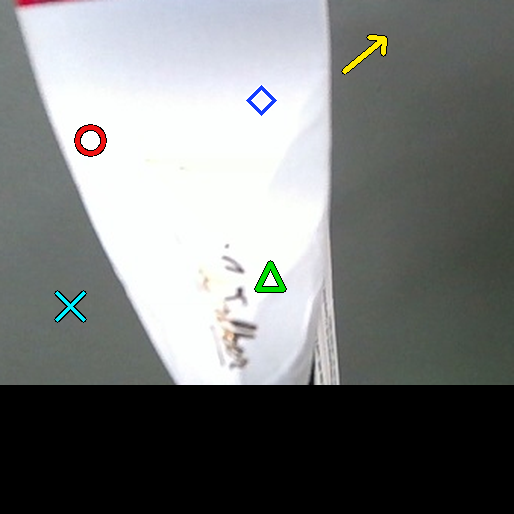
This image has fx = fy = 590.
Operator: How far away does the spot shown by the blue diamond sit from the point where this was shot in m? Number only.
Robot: 0.08
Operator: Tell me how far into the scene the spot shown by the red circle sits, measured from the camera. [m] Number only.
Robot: 0.09
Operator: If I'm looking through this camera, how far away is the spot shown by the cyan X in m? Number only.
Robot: 0.53
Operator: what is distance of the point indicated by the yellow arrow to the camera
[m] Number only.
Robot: 0.45
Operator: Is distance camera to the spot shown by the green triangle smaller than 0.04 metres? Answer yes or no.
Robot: no
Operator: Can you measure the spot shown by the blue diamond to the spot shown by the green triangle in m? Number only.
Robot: 0.03
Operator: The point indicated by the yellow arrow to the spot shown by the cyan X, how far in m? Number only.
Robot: 0.35
